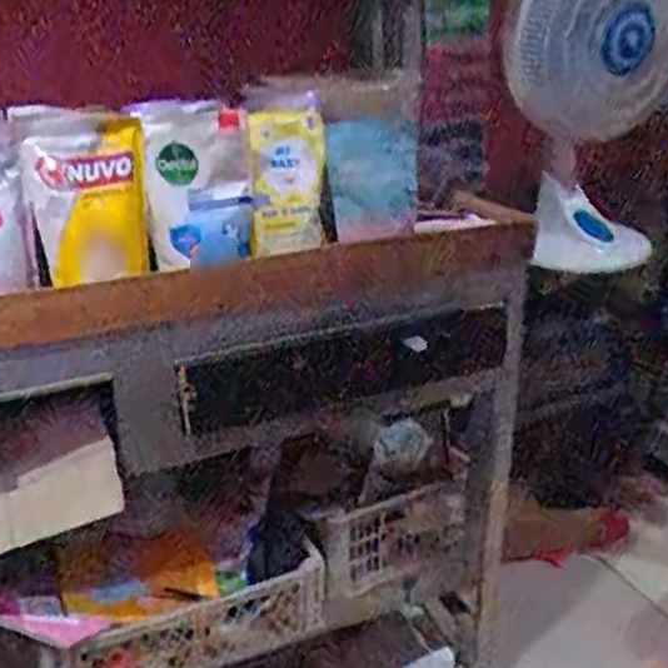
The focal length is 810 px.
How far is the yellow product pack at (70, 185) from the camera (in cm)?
89.5
